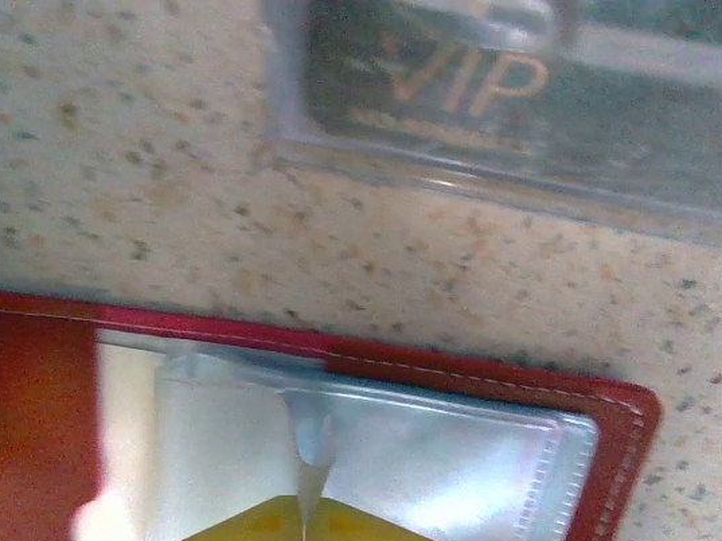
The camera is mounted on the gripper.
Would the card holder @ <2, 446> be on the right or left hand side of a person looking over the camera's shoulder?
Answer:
left
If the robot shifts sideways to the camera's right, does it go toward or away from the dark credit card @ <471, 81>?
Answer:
toward
